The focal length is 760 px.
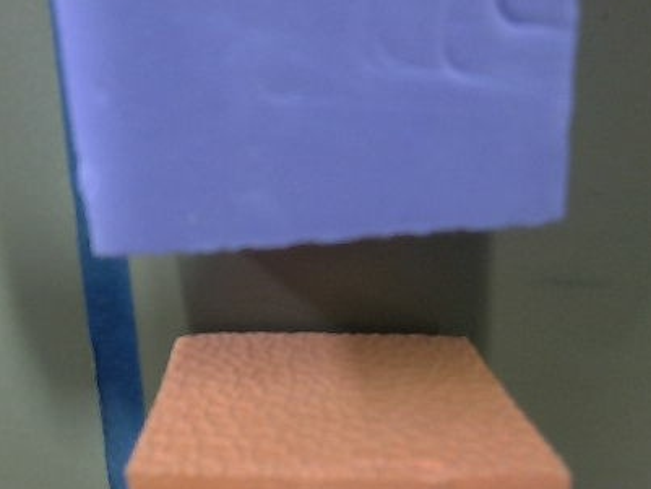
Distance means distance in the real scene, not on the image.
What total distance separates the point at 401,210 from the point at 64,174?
0.086 metres

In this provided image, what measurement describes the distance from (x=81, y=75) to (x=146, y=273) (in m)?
0.076

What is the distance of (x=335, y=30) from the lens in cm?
8.5

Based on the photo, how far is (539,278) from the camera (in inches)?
6.29

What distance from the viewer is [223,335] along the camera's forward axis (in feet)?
0.487

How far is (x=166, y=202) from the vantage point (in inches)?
3.42

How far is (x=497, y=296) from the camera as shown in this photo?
0.160 metres

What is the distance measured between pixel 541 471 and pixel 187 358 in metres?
0.065

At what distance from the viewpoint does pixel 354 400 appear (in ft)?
0.385

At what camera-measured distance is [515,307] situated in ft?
0.528

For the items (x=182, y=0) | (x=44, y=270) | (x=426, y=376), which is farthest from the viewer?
(x=44, y=270)

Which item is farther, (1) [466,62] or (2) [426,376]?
(2) [426,376]

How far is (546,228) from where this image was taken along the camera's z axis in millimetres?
158

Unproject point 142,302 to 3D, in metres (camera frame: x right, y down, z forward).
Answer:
(-0.038, 0.012, 0.156)

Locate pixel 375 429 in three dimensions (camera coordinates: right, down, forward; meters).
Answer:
(0.007, 0.026, 0.107)

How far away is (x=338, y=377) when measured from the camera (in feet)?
0.416

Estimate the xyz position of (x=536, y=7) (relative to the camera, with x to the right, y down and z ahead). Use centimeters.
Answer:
(2.3, -2.6, 8.8)

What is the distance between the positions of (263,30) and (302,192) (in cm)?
1.8

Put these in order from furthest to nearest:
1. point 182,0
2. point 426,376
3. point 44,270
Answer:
point 44,270 > point 426,376 > point 182,0

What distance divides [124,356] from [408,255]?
0.208 ft

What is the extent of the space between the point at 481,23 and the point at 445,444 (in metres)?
0.054

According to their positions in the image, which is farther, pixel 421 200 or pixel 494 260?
pixel 494 260

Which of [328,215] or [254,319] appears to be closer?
[328,215]
